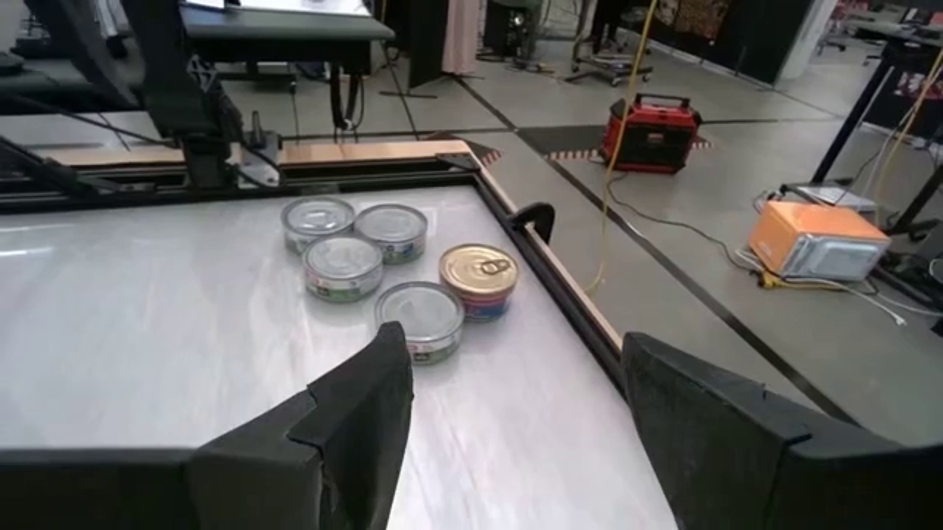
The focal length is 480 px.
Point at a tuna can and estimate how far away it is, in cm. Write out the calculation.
Location: (342, 256)
Edge pixels: (305, 273), (382, 263)
Apparent size = sqrt((382 - 305)^2 + (273 - 263)^2) = 78 px
Actual size: about 8.1 cm
Depth = focal length * actual size / apparent size = 480 * 8.1 / 78 = 49.8 cm
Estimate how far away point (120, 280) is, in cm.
49.3
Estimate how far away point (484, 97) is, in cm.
378.3
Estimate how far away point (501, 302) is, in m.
0.499
